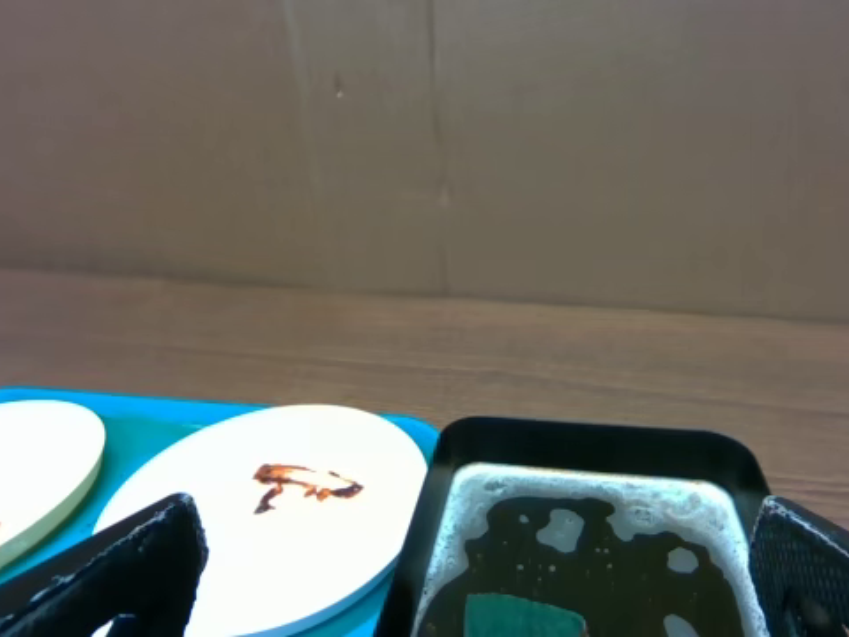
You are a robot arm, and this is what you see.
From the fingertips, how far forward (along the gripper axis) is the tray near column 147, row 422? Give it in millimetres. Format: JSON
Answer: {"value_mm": 292}
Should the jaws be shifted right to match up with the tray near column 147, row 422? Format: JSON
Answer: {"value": false}
